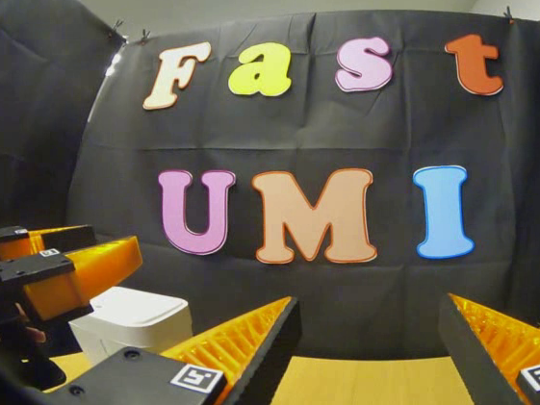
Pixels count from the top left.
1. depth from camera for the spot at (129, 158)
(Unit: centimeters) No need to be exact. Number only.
118
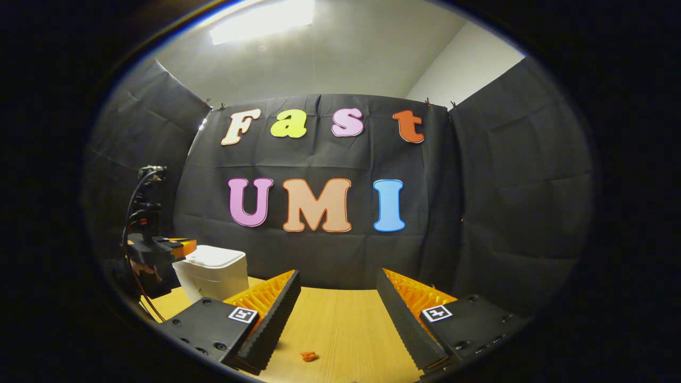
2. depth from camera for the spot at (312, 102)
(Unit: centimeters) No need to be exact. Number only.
99
